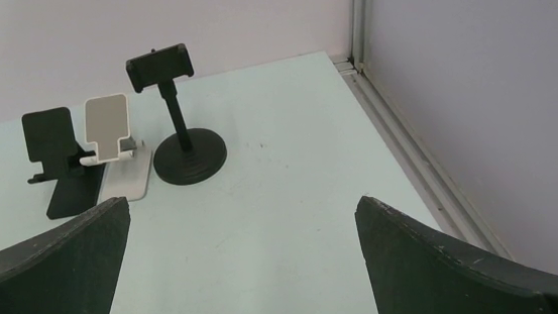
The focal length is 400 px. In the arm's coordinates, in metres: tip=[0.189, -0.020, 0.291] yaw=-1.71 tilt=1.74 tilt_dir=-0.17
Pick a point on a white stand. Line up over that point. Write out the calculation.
White stand: at (129, 158)
Where the gripper would land: below the picture
Gap right in the picture ≈ -0.190 m
Gap up in the picture ≈ 0.298 m
Picture right, in the arm's axes = (cos(yaw), sin(yaw)) = (cos(-1.71), sin(-1.71)) = (-0.139, -0.990)
Picture up, in the arm's axes = (-sin(yaw), cos(yaw)) = (0.990, -0.139)
Move = gap right × picture right + gap up × picture up = -0.190 × (-0.139, -0.990) + 0.298 × (0.990, -0.139) = (0.321, 0.147) m
Target = tip + move = (0.189, -0.020) + (0.321, 0.147) = (0.510, 0.127) m
Length of the move = √(0.321² + 0.147²) = 0.353 m
Lined up before the move (within 0.02 m)? 0.353 ≥ 0.02, so no
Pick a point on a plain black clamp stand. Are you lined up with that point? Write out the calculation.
Plain black clamp stand: at (190, 157)
Where the gripper would land: below the picture
Gap right in the picture ≈ -0.122 m
Gap up in the picture ≈ 0.337 m
Picture right, in the arm's axes = (cos(yaw), sin(yaw)) = (cos(-1.71), sin(-1.71)) = (-0.139, -0.990)
Picture up, in the arm's axes = (-sin(yaw), cos(yaw)) = (0.990, -0.139)
Move = gap right × picture right + gap up × picture up = -0.122 × (-0.139, -0.990) + 0.337 × (0.990, -0.139) = (0.351, 0.074) m
Target = tip + move = (0.189, -0.020) + (0.351, 0.074) = (0.540, 0.054) m
Length of the move = √(0.351² + 0.074²) = 0.359 m
Lined up (within 0.02 m)? 0.359 ≥ 0.02, so no
